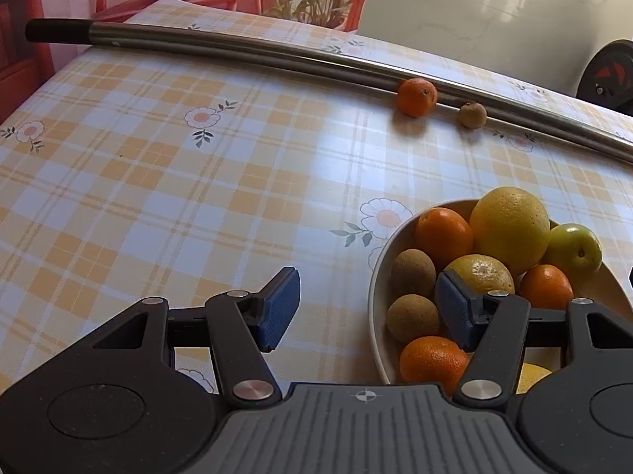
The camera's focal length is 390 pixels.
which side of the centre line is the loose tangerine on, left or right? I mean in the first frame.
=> right
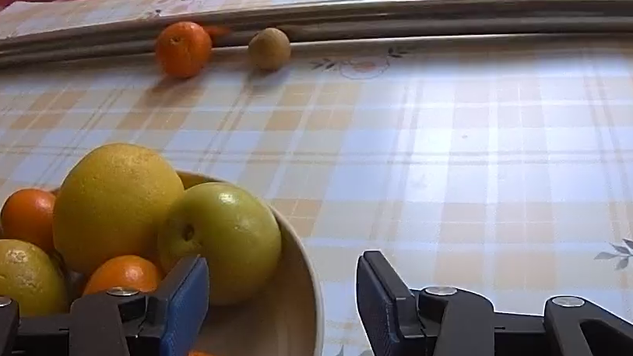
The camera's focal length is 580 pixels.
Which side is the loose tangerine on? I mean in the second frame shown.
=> left
